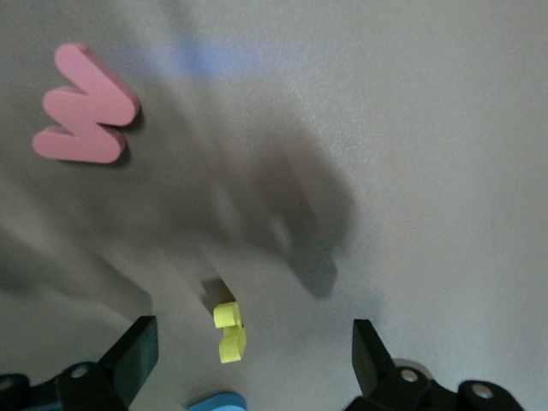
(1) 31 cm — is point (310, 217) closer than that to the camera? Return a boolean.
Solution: True
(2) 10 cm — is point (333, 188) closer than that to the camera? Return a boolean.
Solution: False
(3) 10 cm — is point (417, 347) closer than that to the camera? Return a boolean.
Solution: False
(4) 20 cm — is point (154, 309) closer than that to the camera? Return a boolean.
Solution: True
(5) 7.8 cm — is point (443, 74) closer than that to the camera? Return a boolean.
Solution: False
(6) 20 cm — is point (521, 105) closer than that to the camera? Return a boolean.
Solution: True
